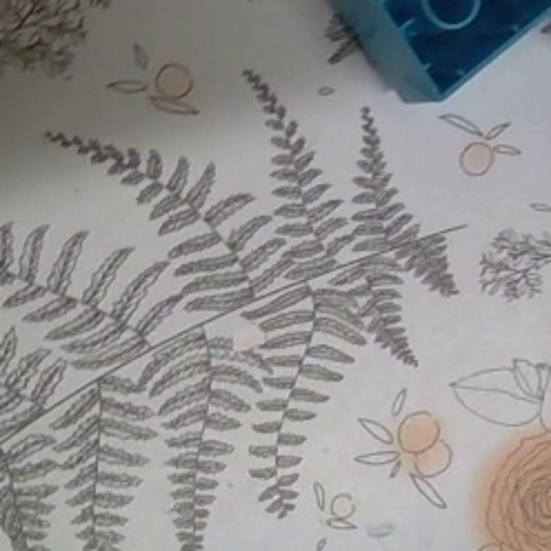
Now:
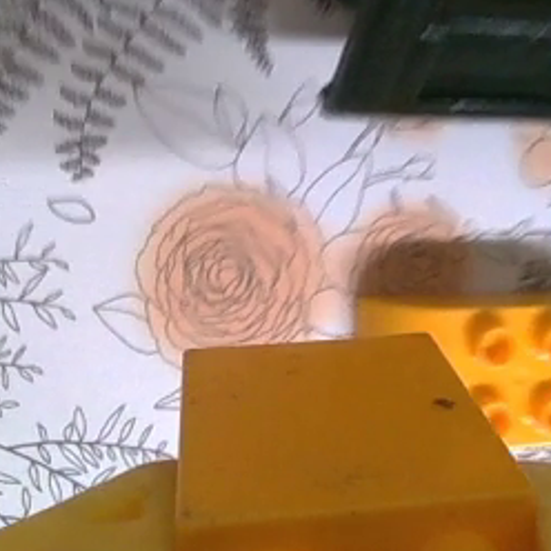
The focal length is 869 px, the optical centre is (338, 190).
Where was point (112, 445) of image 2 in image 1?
out of view
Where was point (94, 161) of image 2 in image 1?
out of view
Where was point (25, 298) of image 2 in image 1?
out of view
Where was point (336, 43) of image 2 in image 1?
out of view
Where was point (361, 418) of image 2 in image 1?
out of view
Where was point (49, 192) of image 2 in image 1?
out of view
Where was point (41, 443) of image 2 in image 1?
out of view
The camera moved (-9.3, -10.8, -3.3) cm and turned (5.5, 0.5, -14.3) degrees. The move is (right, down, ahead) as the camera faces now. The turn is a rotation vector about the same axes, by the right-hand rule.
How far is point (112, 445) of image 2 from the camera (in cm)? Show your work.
Match in image 1: out of view, so can't triangulate
Estimated depth ≈ 18.1 cm
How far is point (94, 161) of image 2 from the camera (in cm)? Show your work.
Match in image 1: out of view, so can't triangulate
Estimated depth ≈ 17.7 cm
